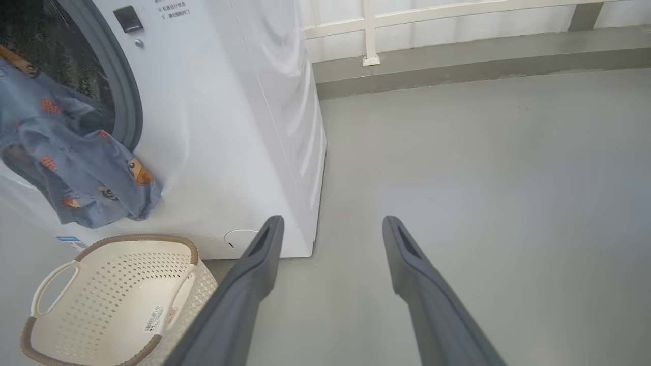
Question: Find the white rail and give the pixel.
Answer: x=371, y=36

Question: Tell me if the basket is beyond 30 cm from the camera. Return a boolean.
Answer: True

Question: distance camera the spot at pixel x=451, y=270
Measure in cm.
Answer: 46.2 cm

